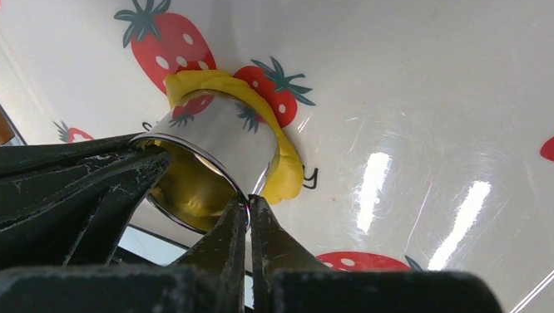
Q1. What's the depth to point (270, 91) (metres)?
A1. 0.152 m

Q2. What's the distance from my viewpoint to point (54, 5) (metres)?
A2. 0.169 m

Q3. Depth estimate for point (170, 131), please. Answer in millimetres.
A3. 135 mm

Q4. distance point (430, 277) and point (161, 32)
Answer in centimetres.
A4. 15.2 cm

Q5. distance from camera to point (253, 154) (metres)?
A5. 0.143 m

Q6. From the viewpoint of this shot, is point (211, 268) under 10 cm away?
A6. yes

